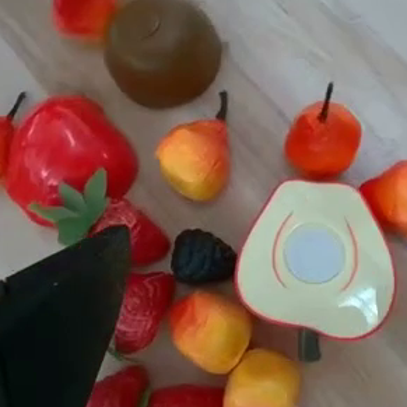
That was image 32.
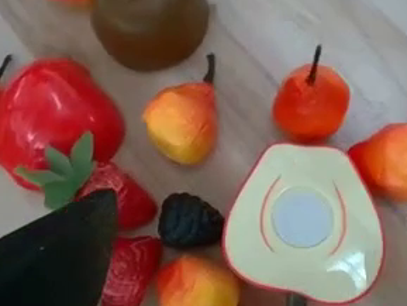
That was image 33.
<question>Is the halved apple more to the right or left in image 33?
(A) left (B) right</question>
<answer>B</answer>
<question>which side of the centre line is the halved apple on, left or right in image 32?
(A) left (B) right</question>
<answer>B</answer>
